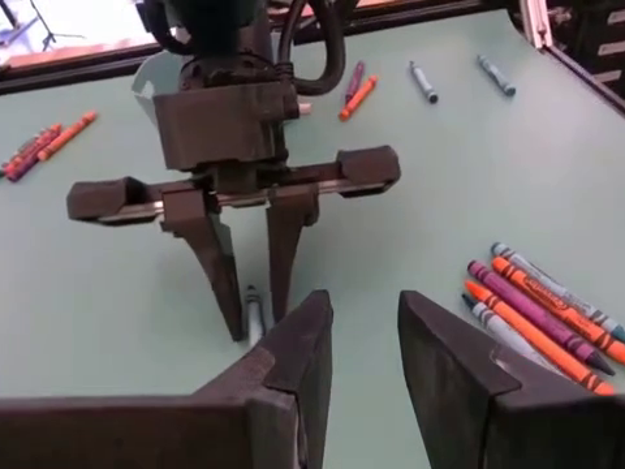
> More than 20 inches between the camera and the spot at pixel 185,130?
No.
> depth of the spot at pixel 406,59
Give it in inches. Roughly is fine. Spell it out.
Twenty inches.
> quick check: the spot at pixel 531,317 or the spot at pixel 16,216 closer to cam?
The spot at pixel 531,317.
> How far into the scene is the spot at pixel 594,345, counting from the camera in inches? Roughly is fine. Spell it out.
Nine inches.
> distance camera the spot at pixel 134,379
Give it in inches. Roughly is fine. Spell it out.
Ten inches.
